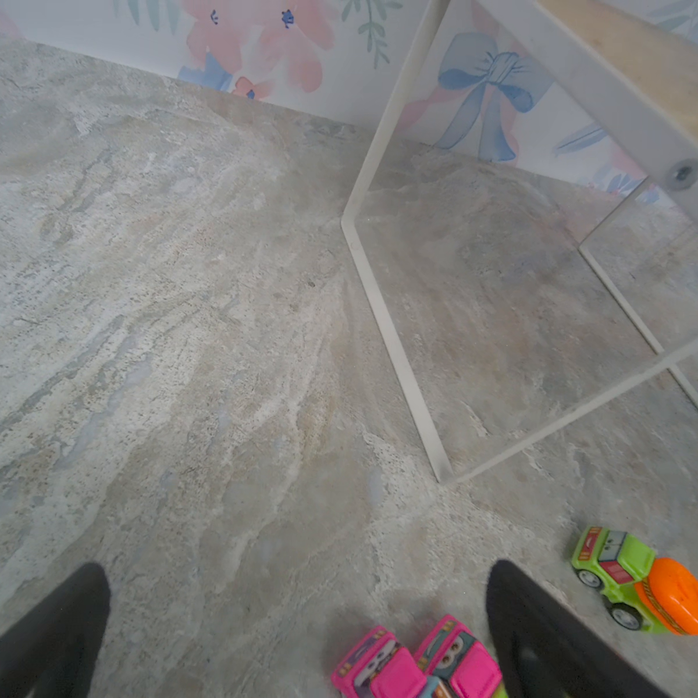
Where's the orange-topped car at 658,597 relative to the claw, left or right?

right

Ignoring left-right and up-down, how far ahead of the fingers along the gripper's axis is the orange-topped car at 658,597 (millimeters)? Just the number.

58

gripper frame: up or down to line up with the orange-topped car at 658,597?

down

